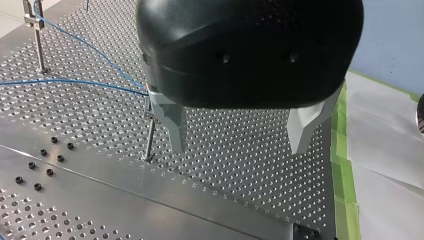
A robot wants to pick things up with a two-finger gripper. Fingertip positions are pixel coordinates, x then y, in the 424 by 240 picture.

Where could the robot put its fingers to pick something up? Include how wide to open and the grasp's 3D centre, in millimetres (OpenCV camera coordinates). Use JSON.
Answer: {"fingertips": [[142, 134], [158, 135]], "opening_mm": 29, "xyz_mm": [-114, 10, 536]}

